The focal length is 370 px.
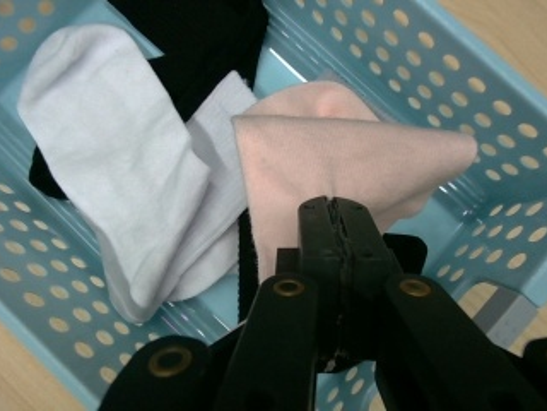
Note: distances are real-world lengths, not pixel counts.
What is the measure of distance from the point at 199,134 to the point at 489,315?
0.567ft

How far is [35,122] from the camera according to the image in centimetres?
23.2

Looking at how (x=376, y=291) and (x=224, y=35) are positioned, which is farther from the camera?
(x=224, y=35)

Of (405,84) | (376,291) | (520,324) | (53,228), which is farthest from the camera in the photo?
(53,228)

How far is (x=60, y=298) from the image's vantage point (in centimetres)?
17.6

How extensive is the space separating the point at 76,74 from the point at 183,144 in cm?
9.5

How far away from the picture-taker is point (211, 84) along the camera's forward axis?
0.22 m

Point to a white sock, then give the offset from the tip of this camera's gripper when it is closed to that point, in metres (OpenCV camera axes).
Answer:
(115, 172), offset (-0.105, -0.025, 0.104)

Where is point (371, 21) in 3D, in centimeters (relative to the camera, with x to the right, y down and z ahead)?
(4.9, -9.1, 18.1)

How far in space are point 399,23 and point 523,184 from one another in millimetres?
103

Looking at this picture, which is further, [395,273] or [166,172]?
[166,172]

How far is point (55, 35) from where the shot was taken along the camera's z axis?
9.19 inches

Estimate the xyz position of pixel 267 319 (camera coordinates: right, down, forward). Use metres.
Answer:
(-0.001, 0.019, 0.063)

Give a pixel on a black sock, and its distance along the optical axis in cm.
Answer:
[192,33], 23.1 cm

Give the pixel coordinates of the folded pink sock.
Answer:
(346, 154)

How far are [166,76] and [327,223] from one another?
6.91 inches

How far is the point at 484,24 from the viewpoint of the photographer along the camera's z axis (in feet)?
0.76

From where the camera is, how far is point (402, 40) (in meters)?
0.17

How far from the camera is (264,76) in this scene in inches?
9.26

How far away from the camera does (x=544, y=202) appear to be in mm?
165
